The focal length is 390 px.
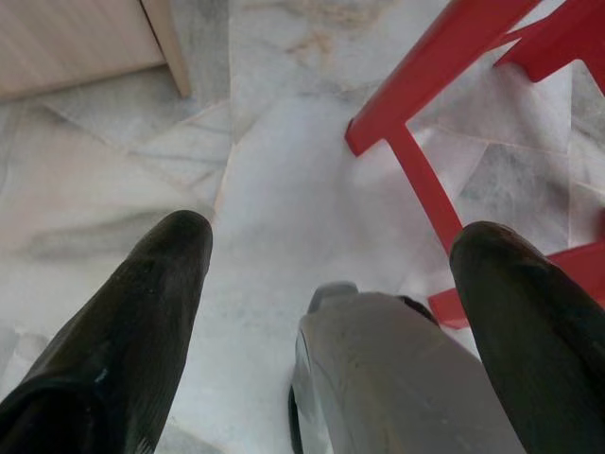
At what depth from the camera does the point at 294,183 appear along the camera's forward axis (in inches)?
22.55

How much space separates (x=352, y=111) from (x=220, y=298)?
346 mm

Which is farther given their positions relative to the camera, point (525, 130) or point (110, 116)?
point (525, 130)

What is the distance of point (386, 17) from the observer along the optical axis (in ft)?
2.101

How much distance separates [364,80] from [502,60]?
24.3 centimetres

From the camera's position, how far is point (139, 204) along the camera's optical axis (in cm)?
54.8

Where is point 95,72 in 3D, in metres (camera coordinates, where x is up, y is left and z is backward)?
(0.188, 0.251, -0.461)

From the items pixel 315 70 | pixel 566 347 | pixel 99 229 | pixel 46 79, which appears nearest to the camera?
pixel 566 347

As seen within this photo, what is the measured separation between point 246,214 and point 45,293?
288 mm

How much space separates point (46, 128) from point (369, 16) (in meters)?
0.529

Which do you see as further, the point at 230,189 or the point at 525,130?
the point at 525,130

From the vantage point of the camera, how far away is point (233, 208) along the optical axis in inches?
21.96

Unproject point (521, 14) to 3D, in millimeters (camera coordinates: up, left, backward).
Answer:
(155, -156, -277)

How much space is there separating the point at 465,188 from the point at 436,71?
28.1cm

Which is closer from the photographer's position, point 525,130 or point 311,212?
point 311,212

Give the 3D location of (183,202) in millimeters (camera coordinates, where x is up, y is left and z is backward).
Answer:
(37, 174, -553)

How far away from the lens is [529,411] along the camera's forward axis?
7.0cm

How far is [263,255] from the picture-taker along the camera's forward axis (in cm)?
54.8

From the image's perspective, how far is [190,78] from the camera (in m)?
0.586

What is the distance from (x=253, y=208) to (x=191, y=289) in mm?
480

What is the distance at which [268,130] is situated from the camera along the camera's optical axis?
0.585 m

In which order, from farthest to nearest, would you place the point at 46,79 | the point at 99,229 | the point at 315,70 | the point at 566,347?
the point at 315,70 > the point at 99,229 > the point at 46,79 > the point at 566,347

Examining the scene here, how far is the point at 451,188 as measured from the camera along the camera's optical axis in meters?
0.600
